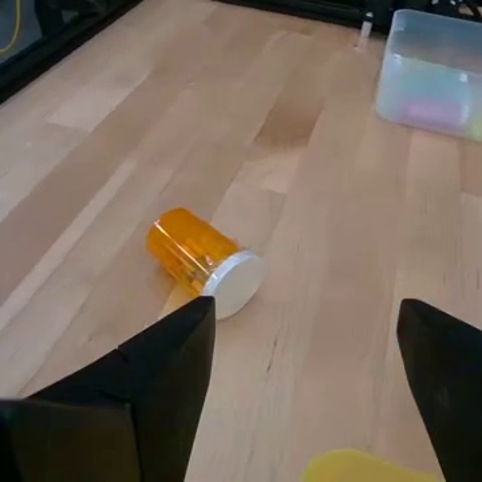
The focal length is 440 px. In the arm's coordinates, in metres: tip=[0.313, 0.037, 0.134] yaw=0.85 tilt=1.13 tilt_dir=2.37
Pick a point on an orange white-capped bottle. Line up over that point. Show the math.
Orange white-capped bottle: pixel (201, 255)
Spot straight below the gripper: below the picture
Error right in the picture ~ -0.040 m
Error up in the picture ~ 0.119 m
Picture right, in the arm's axes = (cos(yaw), sin(yaw)) = (cos(0.85), sin(0.85)) = (0.660, 0.751)
Picture up, in the arm's axes = (-sin(yaw), cos(yaw)) = (-0.751, 0.660)
Move = error right * picture right + error up * picture up = -0.040 * (0.660, 0.751) + 0.119 * (-0.751, 0.660) = (-0.116, 0.049) m
Target = tip + move = (0.313, 0.037) + (-0.116, 0.049) = (0.197, 0.086) m
Length of the move = sqrt((-0.116)**2 + 0.049**2) = 0.126 m
Lined up to begin with (within 0.02 m)? 0.126 >= 0.02, so no
